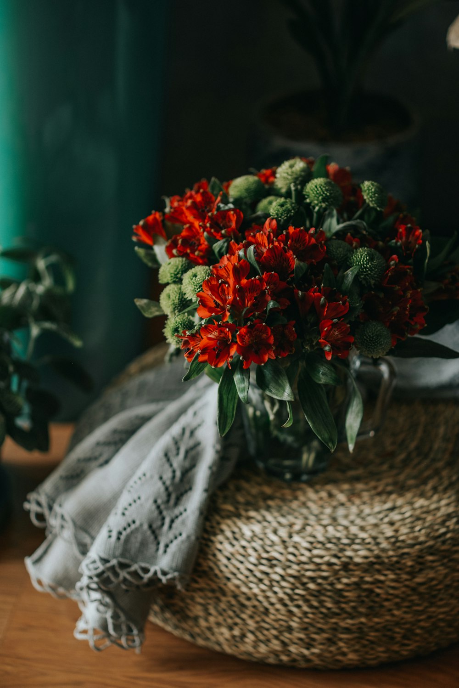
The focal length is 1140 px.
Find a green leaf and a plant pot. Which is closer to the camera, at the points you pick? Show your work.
Green leaf: at (316, 410), depth: about 107.6 cm
Plant pot: at (348, 150), depth: about 167.0 cm
Comparison: 107.6 < 167.0
Closer: green leaf
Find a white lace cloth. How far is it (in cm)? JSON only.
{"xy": [130, 502], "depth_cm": 122.7}
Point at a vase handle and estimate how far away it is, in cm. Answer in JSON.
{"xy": [381, 397], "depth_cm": 123.5}
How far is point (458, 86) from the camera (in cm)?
193.6
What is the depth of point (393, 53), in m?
1.934
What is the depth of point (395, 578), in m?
1.167
